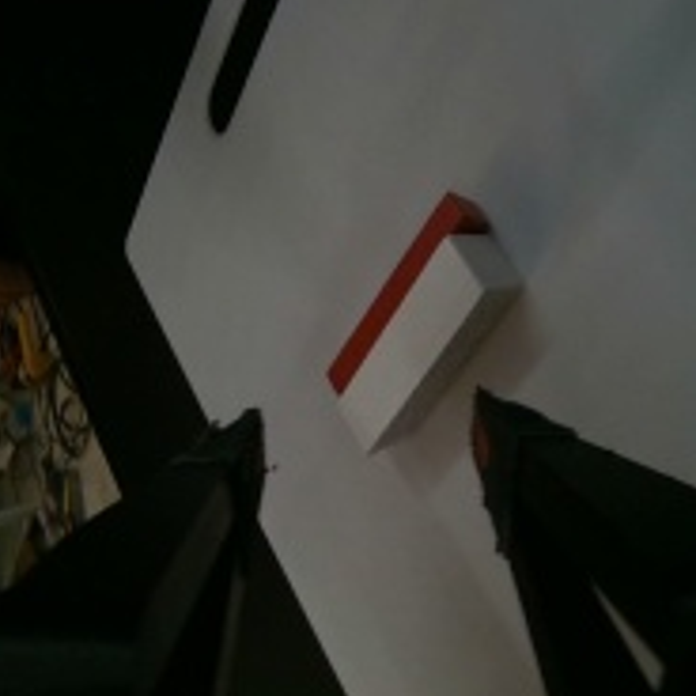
Q: What depth does the camera see the point seen at (425, 323) at, in centimetres? Tell me briefly.
A: Around 21.8 cm.
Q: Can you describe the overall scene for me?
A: A robot or hand-held gripper with two dark fingers is reaching toward a small block resting on a pale, flat surface. The lighting is dim, and the area beyond the surface's edge is mostly black. A patch of colourful clutter shows at the left side.
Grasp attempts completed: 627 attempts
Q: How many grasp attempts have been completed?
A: 627 grasp attempts have been completed.
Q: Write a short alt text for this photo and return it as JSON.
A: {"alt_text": "Dim view past two dark gripper fingers toward a two-tone block on a pale flat surface."}
Q: Say the depth of the white board seen at (663, 217). [centimetres] Answer in a sentence.
A: The camera is 19.4 cm from the white board seen at (663, 217).
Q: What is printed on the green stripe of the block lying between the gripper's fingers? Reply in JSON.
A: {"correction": "The stripe on the block is red, not green.", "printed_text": "none visible"}
